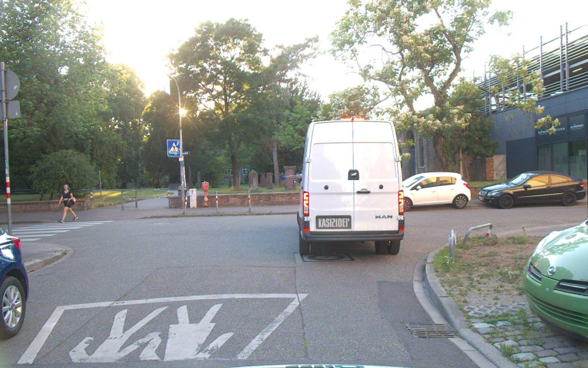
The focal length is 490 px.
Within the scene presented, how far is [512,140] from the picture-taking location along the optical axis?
121 feet

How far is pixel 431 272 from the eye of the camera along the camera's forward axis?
25.3ft

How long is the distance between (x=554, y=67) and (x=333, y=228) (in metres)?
34.4

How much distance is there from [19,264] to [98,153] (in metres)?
33.1

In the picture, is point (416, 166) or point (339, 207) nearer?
point (339, 207)

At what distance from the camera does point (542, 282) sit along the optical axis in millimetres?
4718

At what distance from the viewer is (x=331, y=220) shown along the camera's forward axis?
29.8ft

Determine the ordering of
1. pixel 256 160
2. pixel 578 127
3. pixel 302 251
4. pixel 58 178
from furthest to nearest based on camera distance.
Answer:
1. pixel 256 160
2. pixel 578 127
3. pixel 58 178
4. pixel 302 251

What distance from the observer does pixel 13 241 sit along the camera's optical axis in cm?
532

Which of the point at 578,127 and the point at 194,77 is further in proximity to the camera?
the point at 194,77

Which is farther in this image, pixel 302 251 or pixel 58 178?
pixel 58 178

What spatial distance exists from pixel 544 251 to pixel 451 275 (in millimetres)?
2470

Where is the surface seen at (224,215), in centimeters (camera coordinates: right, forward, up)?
(-330, 2213, -146)

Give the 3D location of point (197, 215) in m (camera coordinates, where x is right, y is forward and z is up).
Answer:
(-4.57, 22.24, -1.46)

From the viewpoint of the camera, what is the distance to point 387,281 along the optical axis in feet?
25.0

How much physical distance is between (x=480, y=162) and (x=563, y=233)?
35.5 m

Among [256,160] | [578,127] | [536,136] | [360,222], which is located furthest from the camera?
[256,160]

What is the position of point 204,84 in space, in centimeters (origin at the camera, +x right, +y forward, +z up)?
(-790, 4134, 769)

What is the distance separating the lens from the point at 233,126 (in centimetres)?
3989

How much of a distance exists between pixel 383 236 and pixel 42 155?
25913 mm

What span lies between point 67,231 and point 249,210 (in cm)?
786

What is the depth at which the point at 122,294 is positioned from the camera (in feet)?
22.8

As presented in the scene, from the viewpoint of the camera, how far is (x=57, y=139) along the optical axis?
95.8 ft
